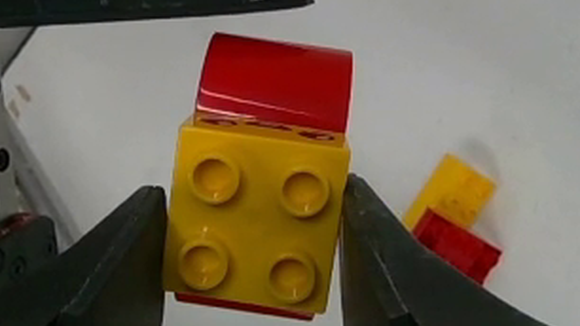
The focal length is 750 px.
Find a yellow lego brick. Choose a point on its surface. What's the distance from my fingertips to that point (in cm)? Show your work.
Where the fingertips would meet: pixel (254, 197), depth ~ 14.9 cm
Yellow lego brick: pixel (455, 190), depth ~ 44.7 cm
Ahead = object depth - fingertip depth = 44.7 - 14.9 = 29.8 cm
Right of the fingertips ~ 11.0 cm
Down from the fingertips ~ 3.5 cm
Straight-line distance = sqrt(ahead**2 + right**2 + down**2) = sqrt(29.8**2 + 11.0**2 + 3.5**2) = 32.0 cm
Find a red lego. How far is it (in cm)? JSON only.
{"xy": [455, 245], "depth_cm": 43.4}
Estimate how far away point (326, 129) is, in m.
0.155
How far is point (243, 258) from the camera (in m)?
0.139
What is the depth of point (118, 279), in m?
0.100
